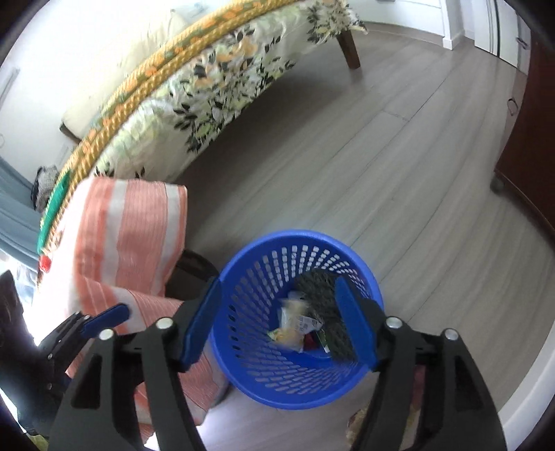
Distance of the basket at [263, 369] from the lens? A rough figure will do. about 31 centimetres
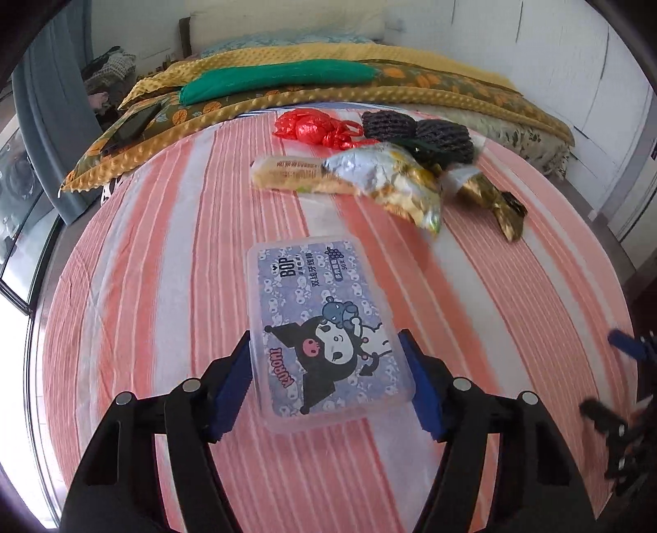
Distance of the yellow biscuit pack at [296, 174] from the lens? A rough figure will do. about 19 centimetres
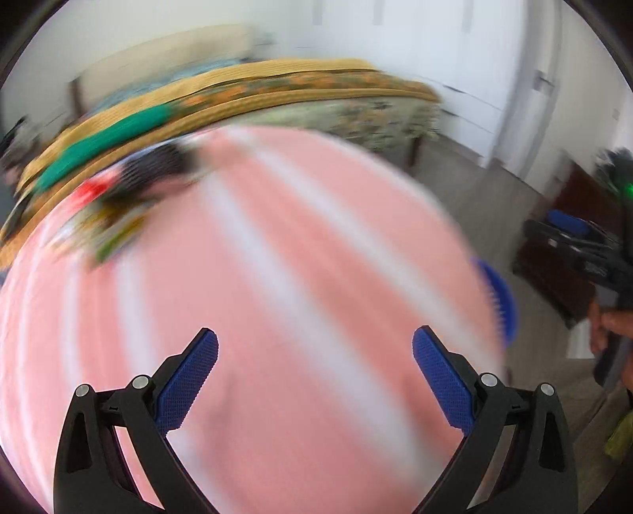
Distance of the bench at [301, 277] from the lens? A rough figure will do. about 17 centimetres
